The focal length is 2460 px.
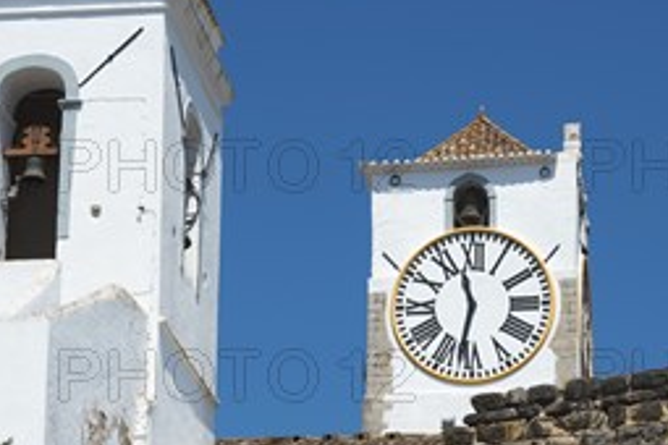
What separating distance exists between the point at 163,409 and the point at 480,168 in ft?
42.9

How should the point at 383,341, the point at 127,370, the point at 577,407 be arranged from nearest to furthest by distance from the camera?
1. the point at 577,407
2. the point at 127,370
3. the point at 383,341

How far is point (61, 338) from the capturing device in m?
31.3

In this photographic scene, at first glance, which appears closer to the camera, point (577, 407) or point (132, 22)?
point (577, 407)

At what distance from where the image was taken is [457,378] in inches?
1739

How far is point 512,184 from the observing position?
45627mm

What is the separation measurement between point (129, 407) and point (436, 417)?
1165cm

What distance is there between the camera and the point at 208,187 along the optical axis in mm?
37865

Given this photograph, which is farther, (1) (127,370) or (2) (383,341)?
(2) (383,341)

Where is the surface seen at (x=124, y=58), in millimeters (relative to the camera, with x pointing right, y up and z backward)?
(-3019, 2358, -35368)

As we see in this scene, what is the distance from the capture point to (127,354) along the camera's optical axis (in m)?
33.5

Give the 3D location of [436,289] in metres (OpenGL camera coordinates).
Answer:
(1.88, -1.23, -45.23)

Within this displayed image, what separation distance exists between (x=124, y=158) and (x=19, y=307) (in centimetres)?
302

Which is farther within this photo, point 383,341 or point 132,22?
point 383,341

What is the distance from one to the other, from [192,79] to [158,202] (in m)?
3.14

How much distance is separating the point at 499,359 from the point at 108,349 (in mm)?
12669

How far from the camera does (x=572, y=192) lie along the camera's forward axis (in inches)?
1779

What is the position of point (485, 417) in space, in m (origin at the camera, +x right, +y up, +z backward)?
(1.01, -1.30, -16.33)

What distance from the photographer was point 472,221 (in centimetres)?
4571

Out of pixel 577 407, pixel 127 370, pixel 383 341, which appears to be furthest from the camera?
pixel 383 341

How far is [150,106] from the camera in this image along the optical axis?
35.2m

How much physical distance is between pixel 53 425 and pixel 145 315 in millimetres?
3804

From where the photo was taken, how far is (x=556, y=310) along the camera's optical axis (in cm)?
4459
